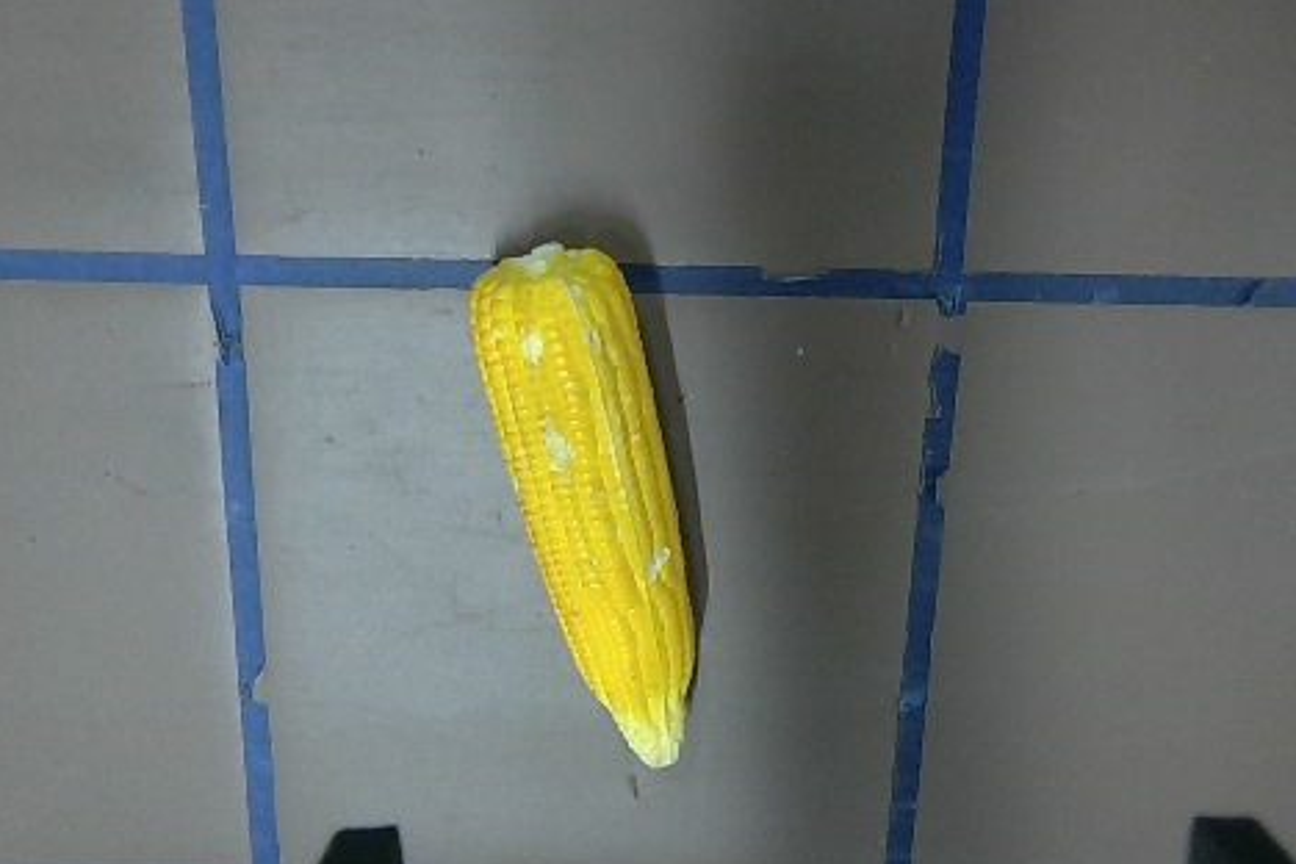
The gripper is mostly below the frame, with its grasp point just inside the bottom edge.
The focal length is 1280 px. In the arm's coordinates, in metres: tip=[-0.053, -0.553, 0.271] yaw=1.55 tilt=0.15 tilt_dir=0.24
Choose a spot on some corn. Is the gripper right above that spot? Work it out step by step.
Corn: at (552, 317)
Going straight down, the gripper lands at: (695, 356)
Offset right in the image ≈ -0.042 m
Offset up in the image ≈ 0.023 m
Image right, in the arm's axes = (cos(yaw), sin(yaw)) = (cos(1.55), sin(1.55)) = (0.021, 1.000)
Image up, in the arm's axes = (-sin(yaw), cos(yaw)) = (-1.000, 0.021)
Move = offset right × image right + offset up × image up = -0.042 × (0.021, 1.000) + 0.023 × (-1.000, 0.021) = (-0.024, -0.042) m
New position = tip + move = (-0.053, -0.553) + (-0.024, -0.042) = (-0.077, -0.595) m
Length of the move = √((-0.024)² + (-0.042)²) = 0.048 m
Lined up (within 0.02 m)? 0.048 ≥ 0.02, so no
